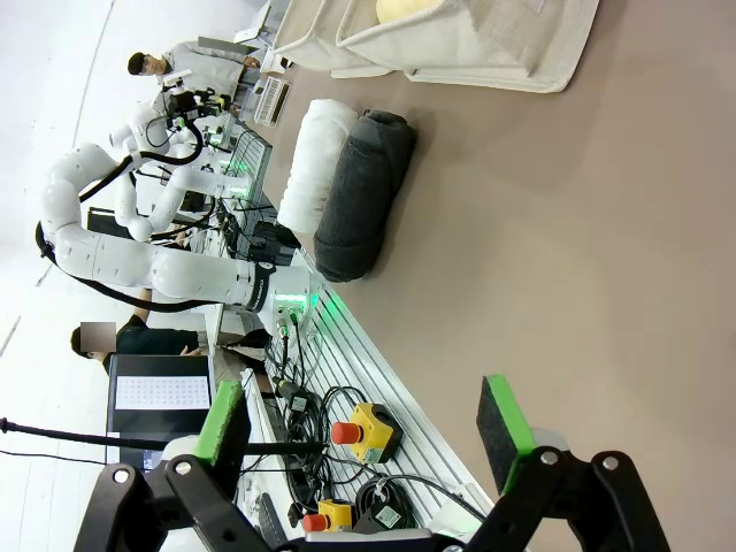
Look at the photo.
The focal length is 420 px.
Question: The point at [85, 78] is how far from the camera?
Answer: Somewhere near 335 cm.

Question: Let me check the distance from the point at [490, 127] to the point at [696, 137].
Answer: My estimate is 21 cm.

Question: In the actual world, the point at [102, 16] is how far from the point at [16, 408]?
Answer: Around 395 cm.

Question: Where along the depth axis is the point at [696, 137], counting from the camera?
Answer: 20 cm.

